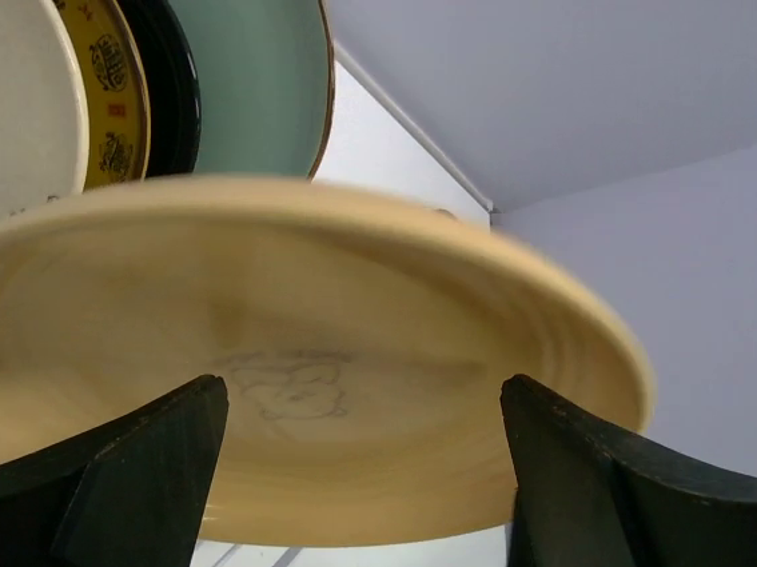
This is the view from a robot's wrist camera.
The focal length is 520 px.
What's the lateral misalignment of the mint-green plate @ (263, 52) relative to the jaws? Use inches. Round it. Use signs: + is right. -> -2
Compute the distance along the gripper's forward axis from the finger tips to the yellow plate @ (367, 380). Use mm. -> 17
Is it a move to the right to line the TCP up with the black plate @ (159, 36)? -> no
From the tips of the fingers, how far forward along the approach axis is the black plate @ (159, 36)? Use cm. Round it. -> 17
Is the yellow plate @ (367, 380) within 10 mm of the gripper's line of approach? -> no
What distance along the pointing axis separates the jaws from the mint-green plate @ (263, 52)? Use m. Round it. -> 0.17
